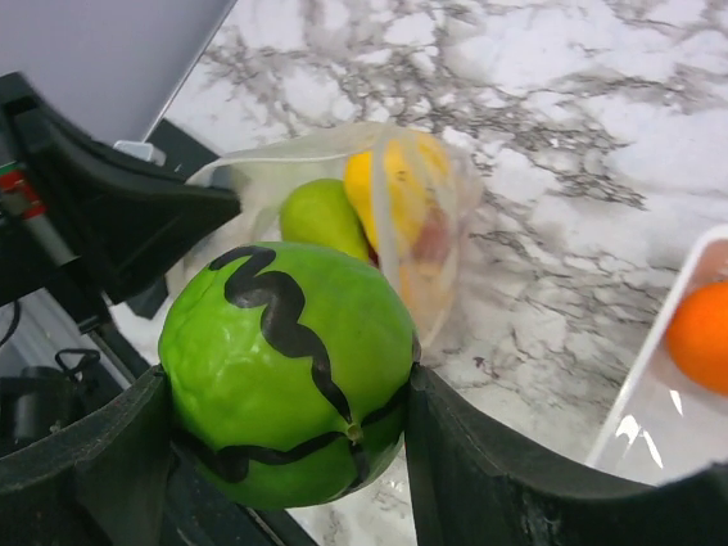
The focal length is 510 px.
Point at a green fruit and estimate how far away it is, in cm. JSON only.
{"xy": [289, 350], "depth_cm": 11.7}
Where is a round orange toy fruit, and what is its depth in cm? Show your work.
Pixel: (697, 330)
Opposite edges: (696, 290), (696, 382)
Size in the image = 382 - 290 = 92 px
Real size ≈ 5.5 cm
Depth = focal length × real size / size in the image = 510 × 5.5 / 92 = 30.5 cm
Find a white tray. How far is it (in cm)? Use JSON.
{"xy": [664, 431], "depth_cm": 34.1}
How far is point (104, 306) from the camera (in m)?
0.239
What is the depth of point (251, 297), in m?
0.124
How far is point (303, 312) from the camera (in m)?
0.121
